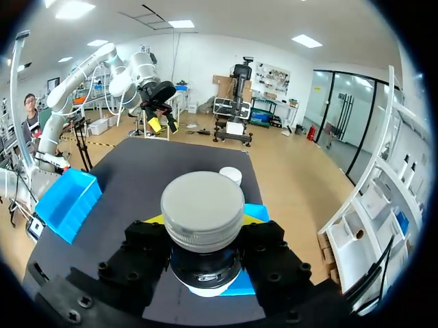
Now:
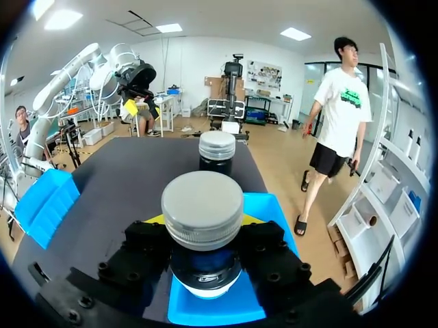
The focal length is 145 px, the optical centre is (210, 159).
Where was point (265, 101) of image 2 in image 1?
[271, 104]
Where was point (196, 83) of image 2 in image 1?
[204, 80]
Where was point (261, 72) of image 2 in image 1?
[270, 74]
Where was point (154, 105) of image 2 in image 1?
[172, 119]
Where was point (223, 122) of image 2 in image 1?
[228, 122]
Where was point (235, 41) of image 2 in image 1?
[247, 41]
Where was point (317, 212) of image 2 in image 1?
[310, 218]
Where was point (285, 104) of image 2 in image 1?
[290, 109]
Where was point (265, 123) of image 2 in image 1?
[269, 125]
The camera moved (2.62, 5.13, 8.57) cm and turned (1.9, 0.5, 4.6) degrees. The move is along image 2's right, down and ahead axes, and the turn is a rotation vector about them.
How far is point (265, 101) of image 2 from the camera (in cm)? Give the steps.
Match in image 1: (271, 104)
Lens distortion: too large to triangulate
Depth ≈ 367.6 cm
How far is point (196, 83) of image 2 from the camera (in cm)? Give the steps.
Match in image 1: (204, 80)
Lens distortion: too large to triangulate
Depth ≈ 368.6 cm
